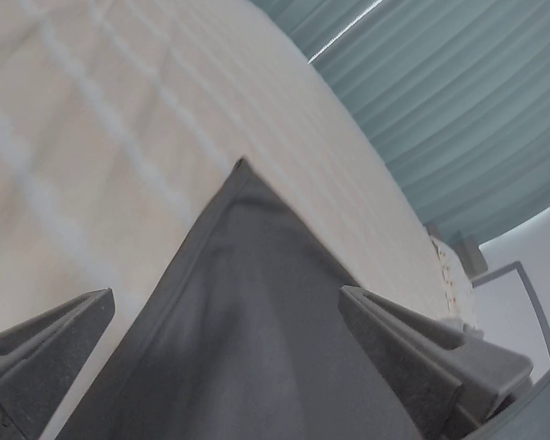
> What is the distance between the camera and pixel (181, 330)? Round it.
13 cm
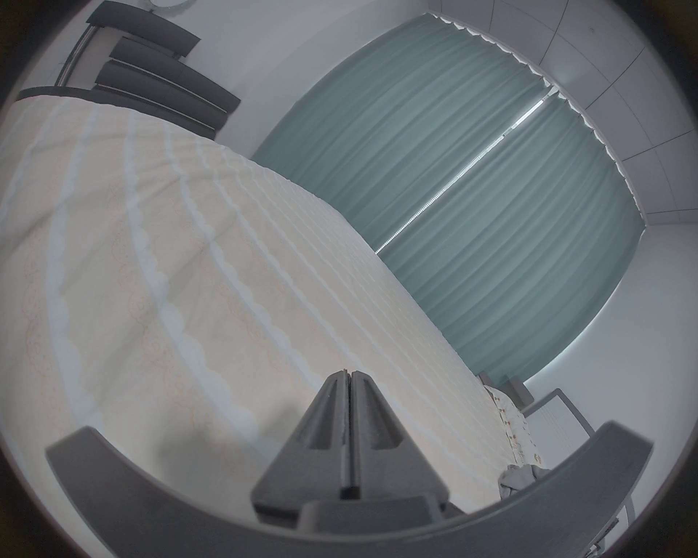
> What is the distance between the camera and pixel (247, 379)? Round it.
12 cm
